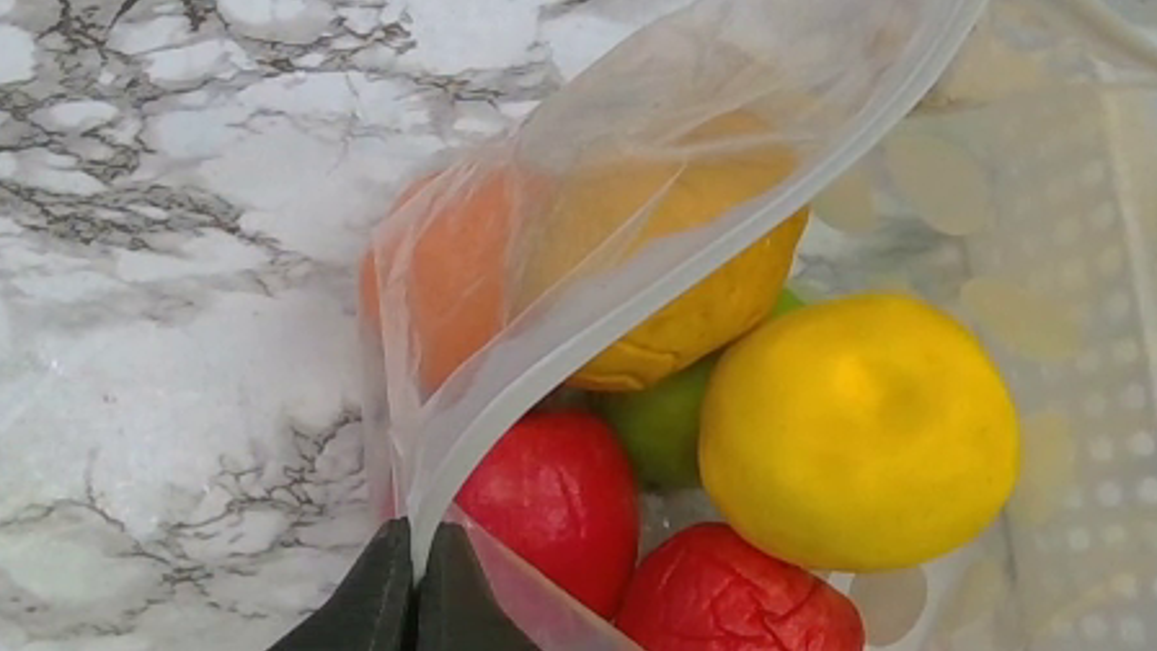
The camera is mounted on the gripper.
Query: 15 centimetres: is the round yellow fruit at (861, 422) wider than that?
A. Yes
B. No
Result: B. No
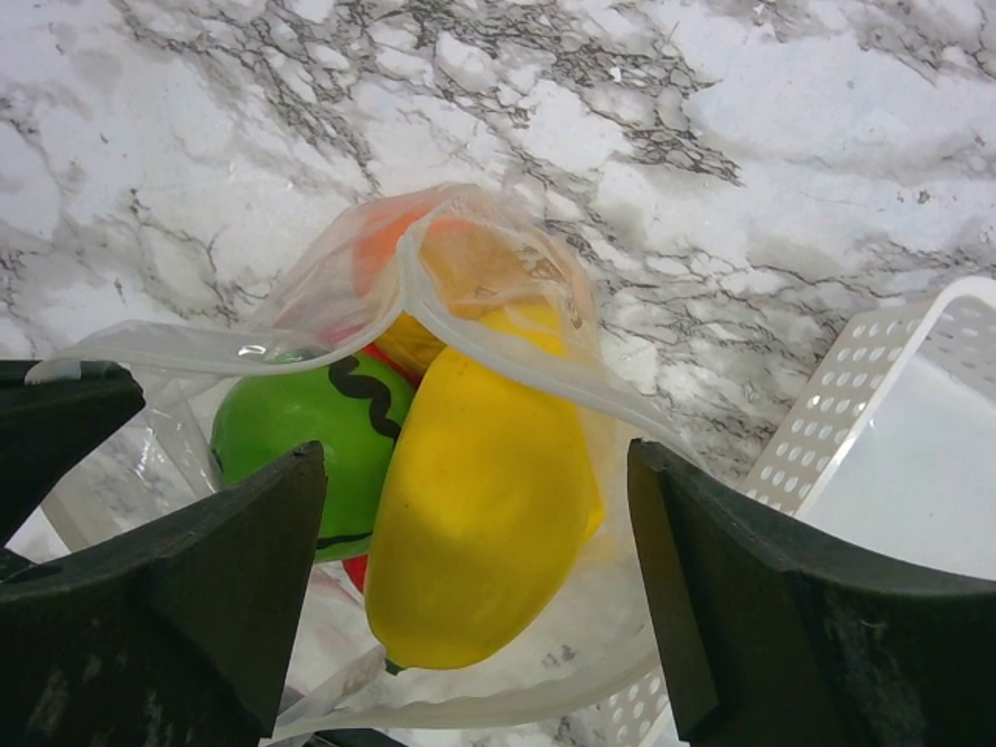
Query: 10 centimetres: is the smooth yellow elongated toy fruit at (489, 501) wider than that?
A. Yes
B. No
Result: B. No
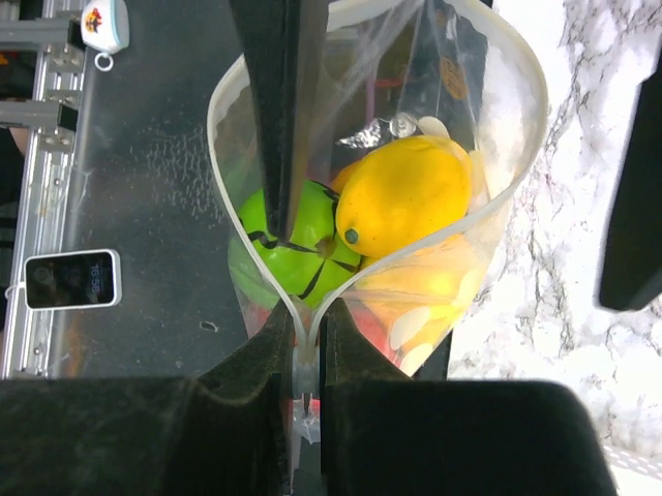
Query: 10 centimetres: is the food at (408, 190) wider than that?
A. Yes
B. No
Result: B. No
